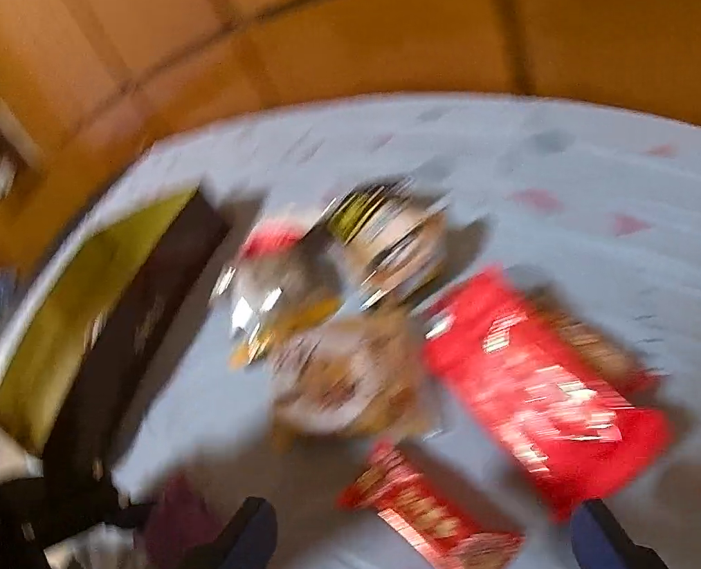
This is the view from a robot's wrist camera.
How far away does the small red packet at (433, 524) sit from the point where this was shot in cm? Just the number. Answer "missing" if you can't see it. 14.7
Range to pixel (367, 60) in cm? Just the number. 47.2
